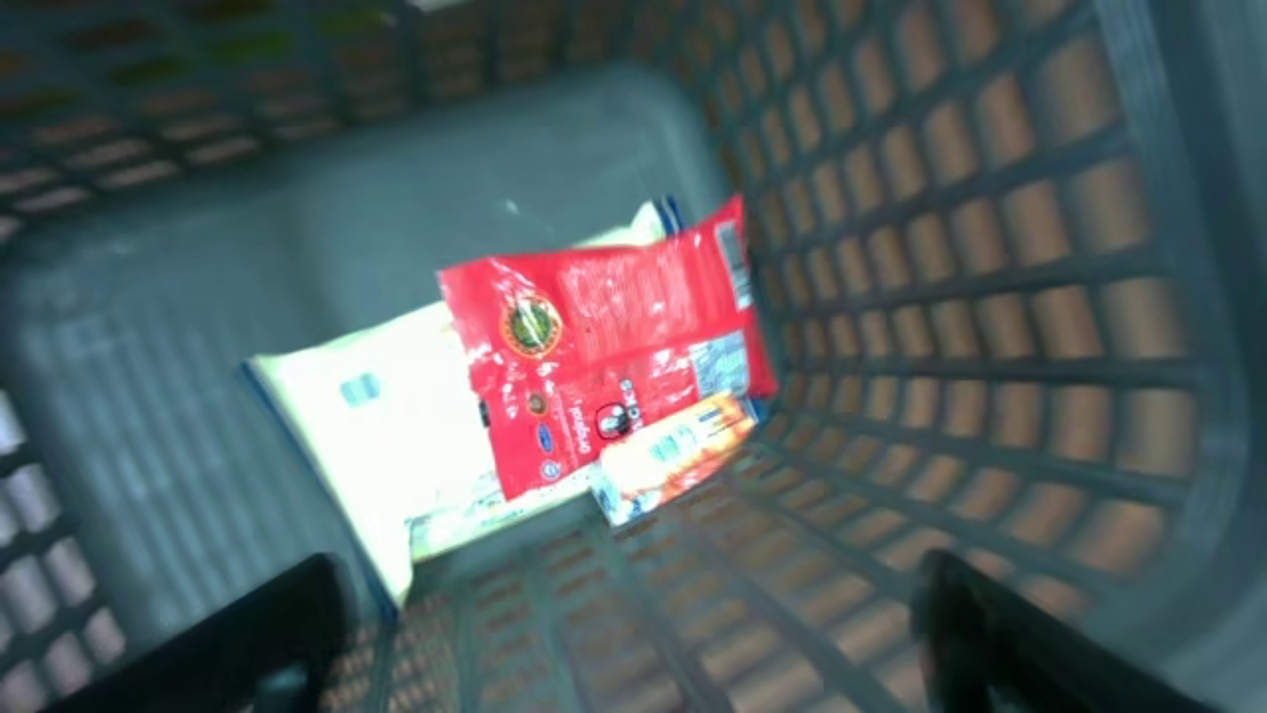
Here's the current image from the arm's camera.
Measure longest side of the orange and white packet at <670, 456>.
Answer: approximately 8.5 centimetres
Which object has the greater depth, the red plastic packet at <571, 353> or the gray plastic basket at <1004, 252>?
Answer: the red plastic packet
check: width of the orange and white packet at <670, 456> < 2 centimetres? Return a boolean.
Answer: false
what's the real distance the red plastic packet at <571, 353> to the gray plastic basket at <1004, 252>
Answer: approximately 18.3 centimetres
